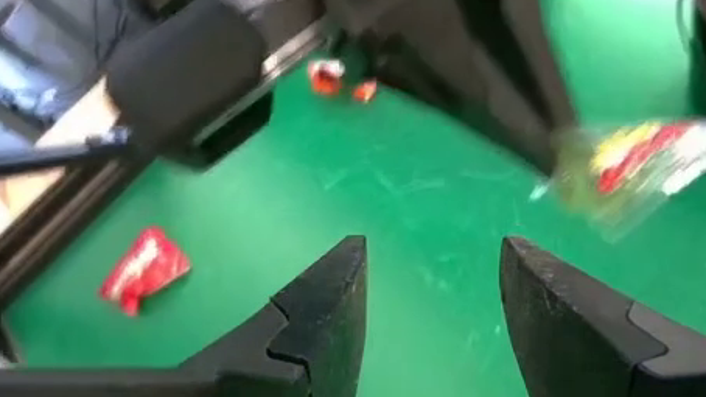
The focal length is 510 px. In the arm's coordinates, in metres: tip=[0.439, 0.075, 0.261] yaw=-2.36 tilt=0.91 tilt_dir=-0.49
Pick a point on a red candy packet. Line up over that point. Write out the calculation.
Red candy packet: at (154, 262)
Spot straight below the gripper: (557, 390)
Offset right in the image ≈ -0.338 m
Offset up in the image ≈ 0.116 m
Image right, in the arm's axes = (cos(yaw), sin(yaw)) = (cos(-2.36), sin(-2.36)) = (-0.710, -0.704)
Image up, in the arm's axes = (-sin(yaw), cos(yaw)) = (0.704, -0.710)
Move = offset right × image right + offset up × image up = -0.338 × (-0.710, -0.704) + 0.116 × (0.704, -0.710) = (0.322, 0.156) m
Target = tip + move = (0.439, 0.075) + (0.322, 0.156) = (0.761, 0.231) m
Length of the move = √(0.322² + 0.156²) = 0.358 m
Lined up before moving (within 0.02 m)? 0.358 ≥ 0.02, so no
